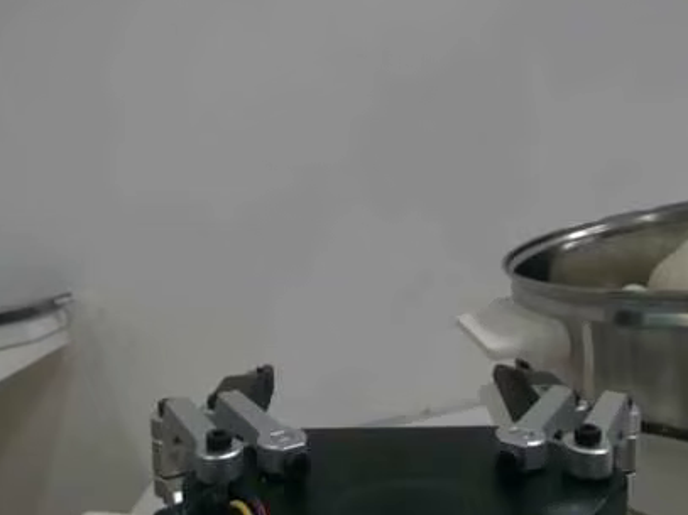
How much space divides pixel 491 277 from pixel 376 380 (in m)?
0.19

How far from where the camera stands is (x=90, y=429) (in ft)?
2.34

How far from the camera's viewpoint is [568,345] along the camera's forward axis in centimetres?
29.7

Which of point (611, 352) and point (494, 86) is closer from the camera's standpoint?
point (611, 352)

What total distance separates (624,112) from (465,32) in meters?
0.20

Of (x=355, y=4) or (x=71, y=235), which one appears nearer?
(x=355, y=4)

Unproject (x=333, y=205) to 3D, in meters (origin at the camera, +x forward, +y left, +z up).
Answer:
(0.661, 0.012, 0.062)

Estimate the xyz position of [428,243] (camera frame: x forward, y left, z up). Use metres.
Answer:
(0.664, -0.101, 0.016)

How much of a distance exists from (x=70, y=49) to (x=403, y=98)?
15.44 inches

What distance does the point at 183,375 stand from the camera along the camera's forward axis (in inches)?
27.51

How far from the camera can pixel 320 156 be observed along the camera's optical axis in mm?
653

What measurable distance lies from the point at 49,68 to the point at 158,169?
0.17 meters

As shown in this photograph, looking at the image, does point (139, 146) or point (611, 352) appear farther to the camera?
point (139, 146)

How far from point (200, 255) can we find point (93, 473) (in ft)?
1.05

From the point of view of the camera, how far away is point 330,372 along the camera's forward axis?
693 mm

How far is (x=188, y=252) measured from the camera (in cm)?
67.5

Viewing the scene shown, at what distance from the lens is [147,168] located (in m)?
0.66

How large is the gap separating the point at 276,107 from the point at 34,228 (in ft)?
1.08

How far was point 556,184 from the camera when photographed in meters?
0.65

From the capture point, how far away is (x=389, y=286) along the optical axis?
673 mm

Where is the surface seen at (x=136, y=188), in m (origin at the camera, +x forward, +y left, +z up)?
(0.666, 0.248, 0.083)
